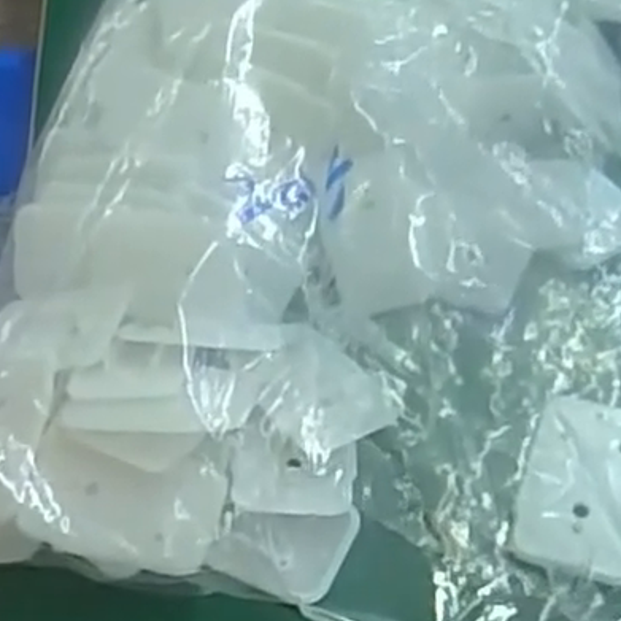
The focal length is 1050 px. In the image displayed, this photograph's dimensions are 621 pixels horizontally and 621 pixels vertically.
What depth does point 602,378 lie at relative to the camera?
0.41m

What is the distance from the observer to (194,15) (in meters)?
0.46

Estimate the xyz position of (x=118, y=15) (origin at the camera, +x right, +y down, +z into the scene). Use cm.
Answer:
(-9.1, -14.0, 49.0)

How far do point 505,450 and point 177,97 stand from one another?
0.20 meters

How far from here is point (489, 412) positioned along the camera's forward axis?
40.6cm

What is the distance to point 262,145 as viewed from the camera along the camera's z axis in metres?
0.42

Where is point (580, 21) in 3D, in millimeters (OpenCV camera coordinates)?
(120, -129, 468)

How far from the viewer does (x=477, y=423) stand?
40.4 centimetres

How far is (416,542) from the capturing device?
0.37m

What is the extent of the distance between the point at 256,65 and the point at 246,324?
0.12m

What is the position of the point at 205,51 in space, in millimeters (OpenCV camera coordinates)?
(-45, -111, 447)

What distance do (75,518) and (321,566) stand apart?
88 millimetres

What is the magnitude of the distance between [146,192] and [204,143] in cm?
3.4

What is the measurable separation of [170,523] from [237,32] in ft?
0.69

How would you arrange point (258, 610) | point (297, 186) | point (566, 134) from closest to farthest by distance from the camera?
point (258, 610) < point (297, 186) < point (566, 134)

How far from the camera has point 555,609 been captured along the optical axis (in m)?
0.36

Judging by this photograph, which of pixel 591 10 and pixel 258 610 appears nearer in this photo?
pixel 258 610

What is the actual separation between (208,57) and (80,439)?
17.3cm

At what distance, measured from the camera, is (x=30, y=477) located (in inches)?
14.54

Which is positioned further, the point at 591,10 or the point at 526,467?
the point at 591,10

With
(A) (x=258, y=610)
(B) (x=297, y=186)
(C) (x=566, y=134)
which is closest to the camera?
(A) (x=258, y=610)

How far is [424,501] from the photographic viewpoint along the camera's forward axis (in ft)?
1.27

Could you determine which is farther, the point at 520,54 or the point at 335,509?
the point at 520,54
